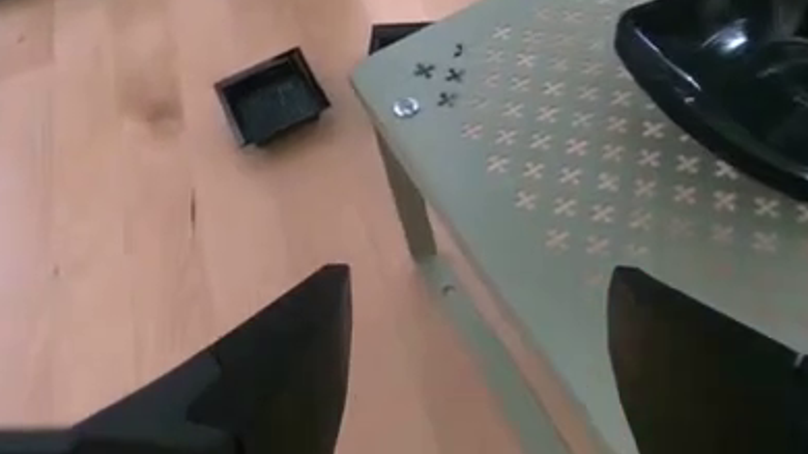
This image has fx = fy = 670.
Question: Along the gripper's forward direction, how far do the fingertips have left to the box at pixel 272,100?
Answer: 33.9 cm

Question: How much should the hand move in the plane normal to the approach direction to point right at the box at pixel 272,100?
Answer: 10.8 cm left, 4.3 cm down

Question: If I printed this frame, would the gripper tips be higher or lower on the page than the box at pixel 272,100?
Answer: lower

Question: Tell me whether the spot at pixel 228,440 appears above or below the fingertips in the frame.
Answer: below

